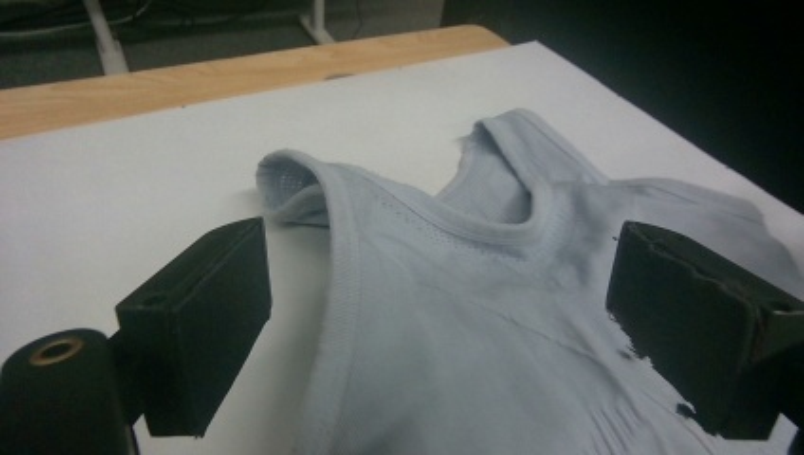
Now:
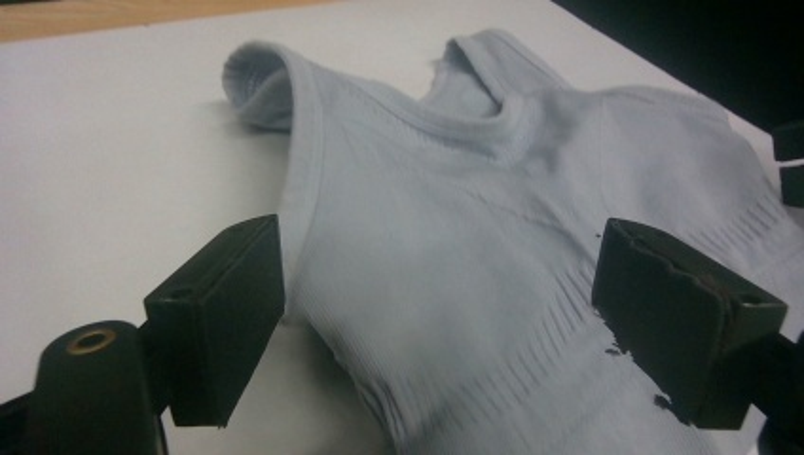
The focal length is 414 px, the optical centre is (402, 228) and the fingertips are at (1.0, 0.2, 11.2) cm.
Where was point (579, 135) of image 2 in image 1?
[610, 240]
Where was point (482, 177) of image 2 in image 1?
[514, 295]
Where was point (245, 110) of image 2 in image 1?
[279, 213]
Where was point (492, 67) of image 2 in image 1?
[519, 150]
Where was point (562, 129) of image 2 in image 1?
[593, 232]
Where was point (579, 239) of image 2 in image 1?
[614, 373]
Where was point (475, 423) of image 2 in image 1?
out of view
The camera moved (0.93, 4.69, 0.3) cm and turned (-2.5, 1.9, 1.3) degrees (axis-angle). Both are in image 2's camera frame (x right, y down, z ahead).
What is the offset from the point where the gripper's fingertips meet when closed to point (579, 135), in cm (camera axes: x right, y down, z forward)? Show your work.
In image 1: (610, 240)
Lens distortion: small
Corrected for the turn = (610, 240) rotated by (2.5, -1.9, -1.3) degrees = (593, 217)
Parallax in y = 217 - 135 = 82 px
Pixels from centre = 217 - 228 = -11 px
Depth = (focal length * move down - pixels from centre * move ahead) / parallax = (414 * 4.69 - (-11) * 0.3) / 82 = (1941.66 - (-3.3)) / 82 = 1944.96 / 82 = 23.7 cm
Right of the camera = (x - centre x) * depth / focal length = (579 - 402) * 23.7 / 414 = 10.1 cm
Down from the camera = (y - centre y) * depth / focal length = (135 - 228) * 23.7 / 414 = -5.3 cm
From the fingertips = (right, down, depth) - fingertips = (10.1, -5.3, 23.7) - (1.0, 0.2, 11.2) = (9.1, -5.5, 12.5) cm
Is that point where the fingertips would close? no
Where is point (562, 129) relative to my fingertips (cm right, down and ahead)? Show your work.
In image 1: (593, 232)
Lens distortion: small
Corrected for the turn = (593, 232) rotated by (2.5, -1.9, -1.3) degrees = (577, 210)
Parallax in y = 210 - 129 = 81 px
Pixels from centre = 210 - 228 = -18 px
Depth = (focal length * move down - pixels from centre * move ahead) / parallax = (414 * 4.69 - (-18) * 0.3) / 81 = (1941.66 - (-5.4)) / 81 = 1947.06 / 81 = 24.0 cm
Right of the camera = (x - centre x) * depth / focal length = (562 - 402) * 24.0 / 414 = 9.3 cm
Down from the camera = (y - centre y) * depth / focal length = (129 - 228) * 24.0 / 414 = -5.7 cm
From the fingertips = (right, down, depth) - fingertips = (9.3, -5.7, 24.0) - (1.0, 0.2, 11.2) = (8.3, -5.9, 12.8) cm
Is that point where the fingertips would close? no
